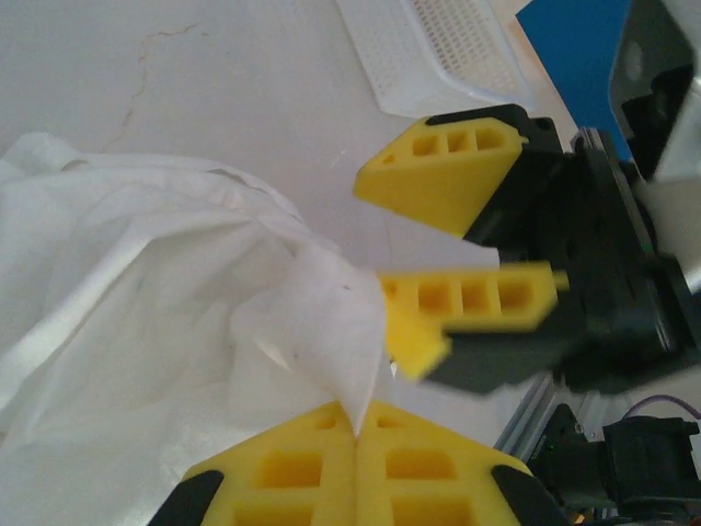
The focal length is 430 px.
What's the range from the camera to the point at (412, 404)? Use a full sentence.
In this image, the depth of the point at (412, 404) is roughly 38.2 centimeters.
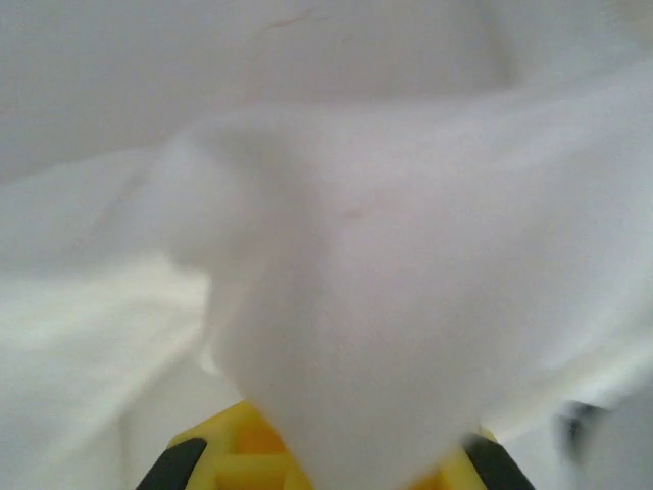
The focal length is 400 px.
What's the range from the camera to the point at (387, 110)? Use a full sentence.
In this image, the depth of the point at (387, 110) is roughly 31.7 centimeters.
